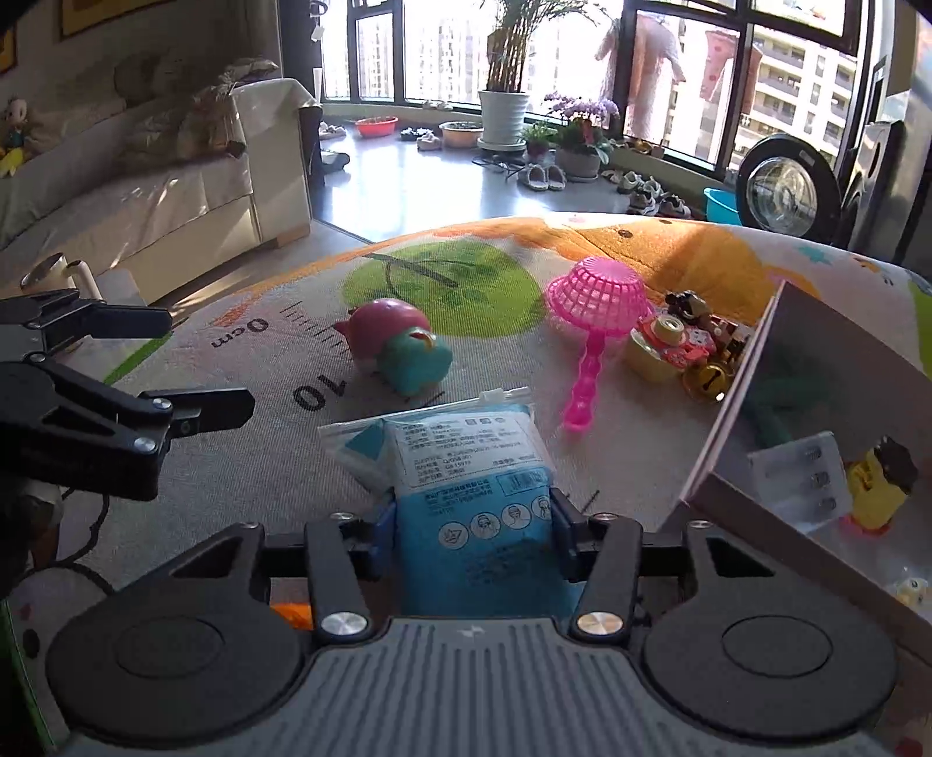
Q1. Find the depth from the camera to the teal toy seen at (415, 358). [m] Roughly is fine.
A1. From the viewpoint of this photo, the teal toy seen at (415, 358) is 0.22 m away.

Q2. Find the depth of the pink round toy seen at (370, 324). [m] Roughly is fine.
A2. From the viewpoint of this photo, the pink round toy seen at (370, 324) is 0.23 m away.

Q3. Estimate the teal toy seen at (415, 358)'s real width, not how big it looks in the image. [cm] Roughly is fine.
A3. Measured across, the teal toy seen at (415, 358) comes to 4 cm.

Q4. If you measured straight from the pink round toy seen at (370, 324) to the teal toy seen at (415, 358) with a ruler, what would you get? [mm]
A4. Between the pink round toy seen at (370, 324) and the teal toy seen at (415, 358), the distance is 34 mm.

